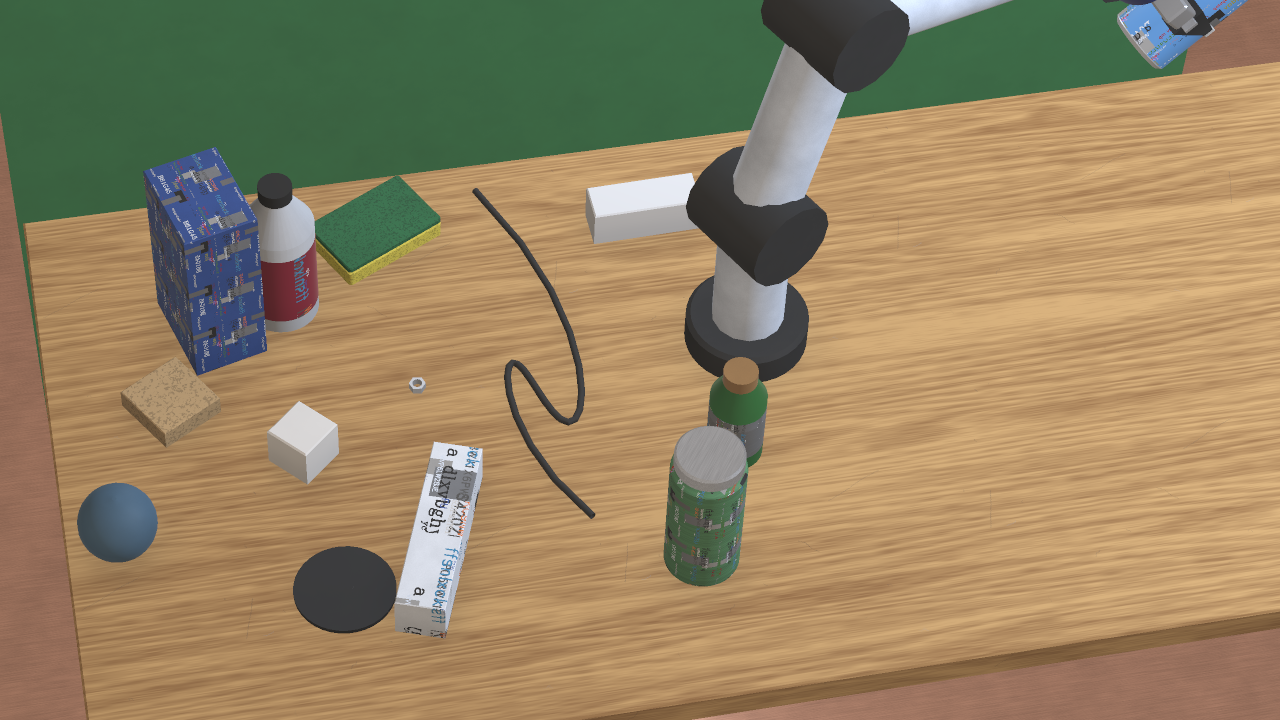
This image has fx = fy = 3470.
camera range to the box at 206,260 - 2.9 m
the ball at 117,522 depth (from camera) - 2.9 m
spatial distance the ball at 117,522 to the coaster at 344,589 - 0.2 m
